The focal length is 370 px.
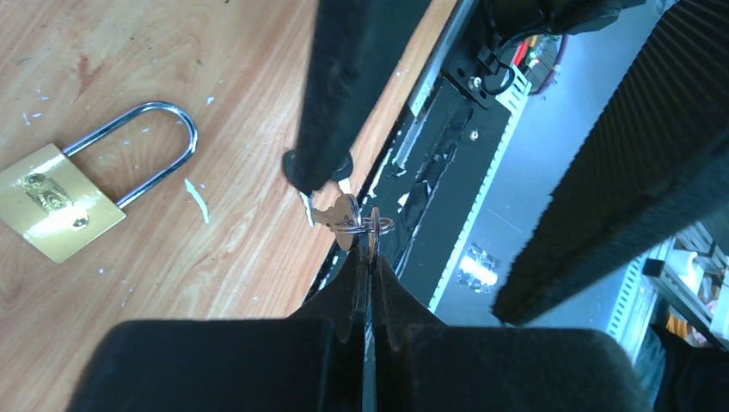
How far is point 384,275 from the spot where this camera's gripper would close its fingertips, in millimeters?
41

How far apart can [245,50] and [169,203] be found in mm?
123

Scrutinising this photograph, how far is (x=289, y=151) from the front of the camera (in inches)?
11.49

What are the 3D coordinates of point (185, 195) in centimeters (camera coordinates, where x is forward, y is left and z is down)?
(25.8, 13.0, -1.0)

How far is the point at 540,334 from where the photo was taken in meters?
0.034

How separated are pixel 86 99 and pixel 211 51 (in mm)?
83

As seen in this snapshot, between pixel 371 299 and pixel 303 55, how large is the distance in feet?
0.821

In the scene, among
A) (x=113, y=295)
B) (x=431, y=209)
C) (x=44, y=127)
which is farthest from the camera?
(x=431, y=209)

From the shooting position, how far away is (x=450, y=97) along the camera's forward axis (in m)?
0.370

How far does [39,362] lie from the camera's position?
226 millimetres

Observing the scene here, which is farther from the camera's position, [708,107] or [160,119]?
[160,119]

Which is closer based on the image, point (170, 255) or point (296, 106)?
point (170, 255)

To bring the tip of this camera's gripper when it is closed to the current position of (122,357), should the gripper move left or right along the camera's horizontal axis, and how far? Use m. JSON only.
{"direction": "left", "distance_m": 0.021}

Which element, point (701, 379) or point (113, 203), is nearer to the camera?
point (113, 203)

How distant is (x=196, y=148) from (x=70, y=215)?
8.2 centimetres

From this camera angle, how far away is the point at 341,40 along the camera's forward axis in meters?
0.049

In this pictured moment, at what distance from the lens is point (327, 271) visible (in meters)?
0.320

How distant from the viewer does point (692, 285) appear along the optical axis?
0.657 metres

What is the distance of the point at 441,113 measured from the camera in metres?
0.366

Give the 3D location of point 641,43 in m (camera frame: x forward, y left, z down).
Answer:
(0.545, -0.402, -0.248)

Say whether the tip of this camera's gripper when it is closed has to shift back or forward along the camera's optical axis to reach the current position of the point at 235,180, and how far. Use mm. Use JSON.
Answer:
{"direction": "forward", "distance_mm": 125}

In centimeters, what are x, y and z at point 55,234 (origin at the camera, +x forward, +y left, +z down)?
(21.2, 18.3, 1.4)

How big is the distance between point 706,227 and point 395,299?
827mm

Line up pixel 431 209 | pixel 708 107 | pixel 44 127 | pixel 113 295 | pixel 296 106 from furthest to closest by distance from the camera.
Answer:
pixel 431 209 → pixel 296 106 → pixel 113 295 → pixel 44 127 → pixel 708 107

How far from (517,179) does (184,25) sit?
1.172 feet

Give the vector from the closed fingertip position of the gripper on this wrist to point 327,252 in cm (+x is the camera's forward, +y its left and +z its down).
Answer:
(16.8, 3.7, 1.8)

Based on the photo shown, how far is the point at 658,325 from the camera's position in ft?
2.506
